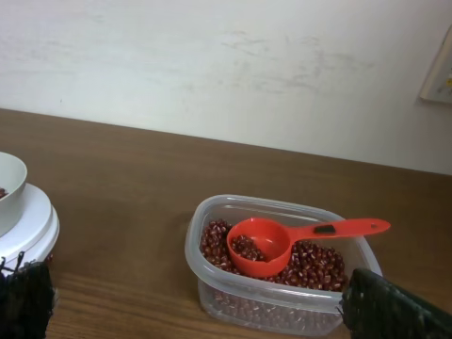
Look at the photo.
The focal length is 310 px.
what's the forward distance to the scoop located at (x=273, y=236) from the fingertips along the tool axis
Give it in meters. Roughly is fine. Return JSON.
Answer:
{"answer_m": 0.17}
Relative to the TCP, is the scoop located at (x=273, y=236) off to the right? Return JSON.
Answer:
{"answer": true}
